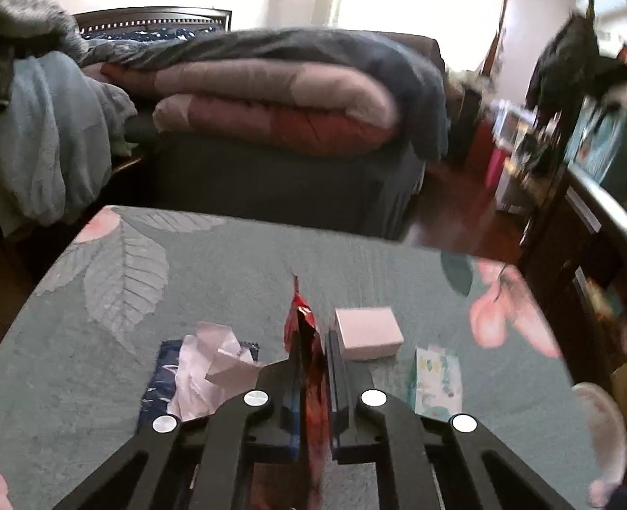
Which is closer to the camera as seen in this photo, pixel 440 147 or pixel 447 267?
pixel 447 267

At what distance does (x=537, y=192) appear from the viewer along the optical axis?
1.32m

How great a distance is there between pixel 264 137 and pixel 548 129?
5.727 feet

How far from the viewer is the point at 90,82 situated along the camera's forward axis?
1.363 feet

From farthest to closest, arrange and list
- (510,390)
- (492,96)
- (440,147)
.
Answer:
(492,96)
(440,147)
(510,390)

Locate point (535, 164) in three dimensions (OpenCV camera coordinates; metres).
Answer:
(1.223, -0.508, 1.241)

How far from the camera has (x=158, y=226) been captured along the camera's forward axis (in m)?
0.30

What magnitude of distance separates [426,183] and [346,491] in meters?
2.02

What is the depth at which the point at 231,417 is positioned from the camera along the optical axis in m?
0.07

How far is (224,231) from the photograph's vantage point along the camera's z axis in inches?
12.16

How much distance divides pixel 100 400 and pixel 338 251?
26.2cm

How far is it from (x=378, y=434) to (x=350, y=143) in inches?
17.66

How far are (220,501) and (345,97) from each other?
47.7 cm

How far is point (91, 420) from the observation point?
13.3cm

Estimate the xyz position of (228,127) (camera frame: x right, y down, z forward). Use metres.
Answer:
(-0.164, -0.247, 0.520)

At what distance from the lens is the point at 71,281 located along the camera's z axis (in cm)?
21.7

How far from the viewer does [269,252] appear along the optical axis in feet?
0.97

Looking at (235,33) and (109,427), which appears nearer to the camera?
(109,427)

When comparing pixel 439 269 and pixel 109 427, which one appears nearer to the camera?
pixel 109 427

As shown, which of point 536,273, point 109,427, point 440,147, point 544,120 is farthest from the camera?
point 544,120

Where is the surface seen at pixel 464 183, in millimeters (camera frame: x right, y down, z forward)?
(1187, -567, 2066)

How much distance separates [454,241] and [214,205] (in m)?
1.21

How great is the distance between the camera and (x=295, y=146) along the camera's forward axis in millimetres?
489
